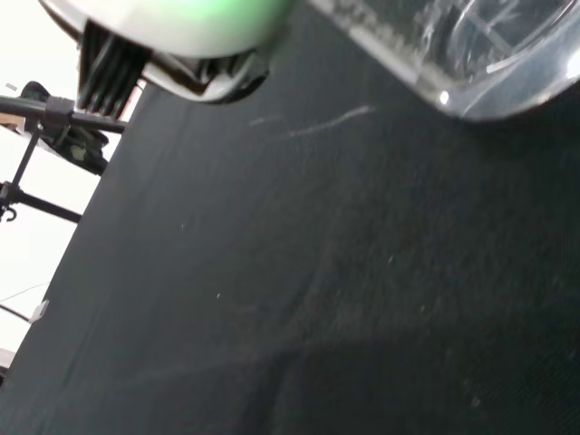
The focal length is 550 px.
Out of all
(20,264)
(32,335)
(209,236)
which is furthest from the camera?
(20,264)

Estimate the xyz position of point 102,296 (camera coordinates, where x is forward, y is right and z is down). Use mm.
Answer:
(382, -130, 54)

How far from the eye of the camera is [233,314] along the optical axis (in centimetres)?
21.1

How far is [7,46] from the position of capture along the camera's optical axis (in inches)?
166.42

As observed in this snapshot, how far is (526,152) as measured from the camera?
13.0 cm

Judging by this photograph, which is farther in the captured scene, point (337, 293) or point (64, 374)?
point (64, 374)

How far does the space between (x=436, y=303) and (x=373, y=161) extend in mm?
66

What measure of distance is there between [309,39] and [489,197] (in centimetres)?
18.8

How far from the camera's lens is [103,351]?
0.32 meters

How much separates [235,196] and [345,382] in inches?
5.71

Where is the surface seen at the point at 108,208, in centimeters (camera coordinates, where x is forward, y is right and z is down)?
(52.4, -17.3, -0.9)

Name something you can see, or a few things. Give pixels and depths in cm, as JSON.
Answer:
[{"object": "cloth", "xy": [316, 300], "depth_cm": 17.0}]

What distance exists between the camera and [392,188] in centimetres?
16.6

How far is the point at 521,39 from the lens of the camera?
12.7cm

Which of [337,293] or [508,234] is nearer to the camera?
[508,234]

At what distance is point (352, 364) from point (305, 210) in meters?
0.07

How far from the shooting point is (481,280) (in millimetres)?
122

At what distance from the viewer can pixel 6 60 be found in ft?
13.84
